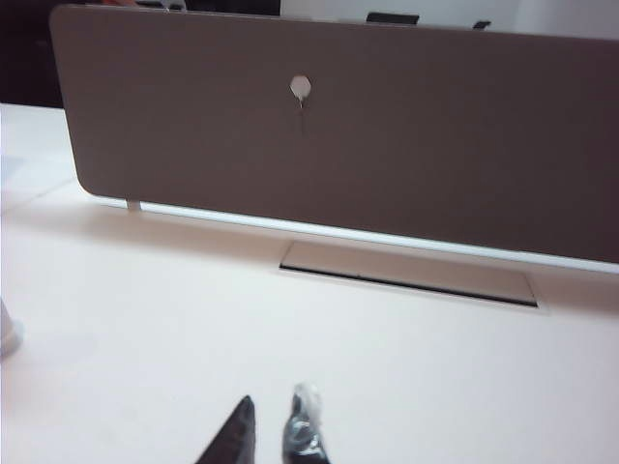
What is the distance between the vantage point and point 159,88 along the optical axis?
699 mm

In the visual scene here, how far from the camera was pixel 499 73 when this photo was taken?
597 mm

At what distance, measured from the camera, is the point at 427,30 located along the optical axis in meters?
0.592

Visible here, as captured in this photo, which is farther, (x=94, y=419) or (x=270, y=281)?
(x=270, y=281)

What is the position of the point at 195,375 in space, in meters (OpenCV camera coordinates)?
(-0.125, 0.152, 0.462)

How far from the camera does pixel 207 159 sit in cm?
73.8

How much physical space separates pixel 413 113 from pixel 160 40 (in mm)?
394

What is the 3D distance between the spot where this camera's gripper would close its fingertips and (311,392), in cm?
37.7

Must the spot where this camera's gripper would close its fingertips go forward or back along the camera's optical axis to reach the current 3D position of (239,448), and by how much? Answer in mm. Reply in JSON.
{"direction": "back", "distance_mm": 18}

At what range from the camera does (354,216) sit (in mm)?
733

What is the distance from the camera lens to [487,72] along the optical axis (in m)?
0.599

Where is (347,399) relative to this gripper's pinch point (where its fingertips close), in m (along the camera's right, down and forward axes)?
(0.042, 0.134, 0.350)

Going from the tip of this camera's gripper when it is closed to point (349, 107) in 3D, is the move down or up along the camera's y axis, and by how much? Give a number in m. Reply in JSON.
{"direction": "up", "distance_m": 0.221}

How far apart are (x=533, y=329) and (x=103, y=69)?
0.736 m

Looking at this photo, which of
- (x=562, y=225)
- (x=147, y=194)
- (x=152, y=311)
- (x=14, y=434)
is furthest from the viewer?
(x=147, y=194)

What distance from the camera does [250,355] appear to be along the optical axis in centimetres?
49.4

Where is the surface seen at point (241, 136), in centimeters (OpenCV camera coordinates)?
(-11.9, -15.1, 71.0)

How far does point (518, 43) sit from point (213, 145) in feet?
1.543

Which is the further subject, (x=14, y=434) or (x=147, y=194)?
(x=147, y=194)

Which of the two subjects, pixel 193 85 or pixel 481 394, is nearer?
pixel 481 394

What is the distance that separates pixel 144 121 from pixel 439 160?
0.479 metres

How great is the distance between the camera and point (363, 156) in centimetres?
68.5

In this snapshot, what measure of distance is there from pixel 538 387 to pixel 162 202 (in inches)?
25.26

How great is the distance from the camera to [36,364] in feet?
1.521

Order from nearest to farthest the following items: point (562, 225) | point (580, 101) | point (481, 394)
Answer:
point (481, 394) → point (580, 101) → point (562, 225)

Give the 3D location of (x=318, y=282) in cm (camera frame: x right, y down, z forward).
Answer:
(0.5, 7.6, 63.6)

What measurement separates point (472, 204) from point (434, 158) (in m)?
0.096
